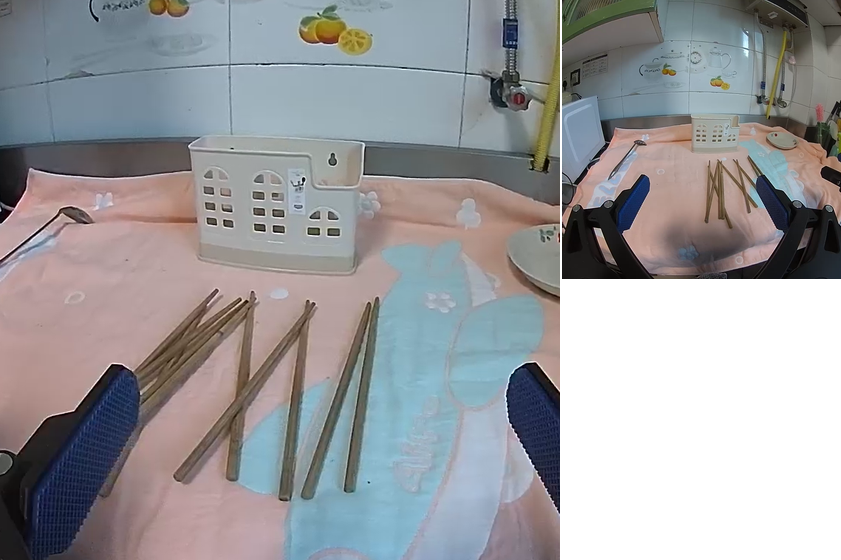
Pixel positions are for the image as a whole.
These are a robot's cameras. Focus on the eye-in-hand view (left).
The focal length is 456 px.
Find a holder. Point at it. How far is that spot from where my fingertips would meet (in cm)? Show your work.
Where the fingertips would meet: pixel (323, 366), depth ≈ 12.9 cm
Holder: pixel (276, 204), depth ≈ 49.3 cm
Ahead = object depth − fingertip depth = 49.3 − 12.9 = 36.4 cm
Right of the fingertips ≈ -4.7 cm
Down from the fingertips ≈ -7.7 cm
Total distance = √(ahead² + right² + down²) = √(36.4² + (-4.7)² + (-7.7)²) = 37.5 cm
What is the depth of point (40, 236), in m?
0.564
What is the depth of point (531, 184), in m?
0.603
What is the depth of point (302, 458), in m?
0.292
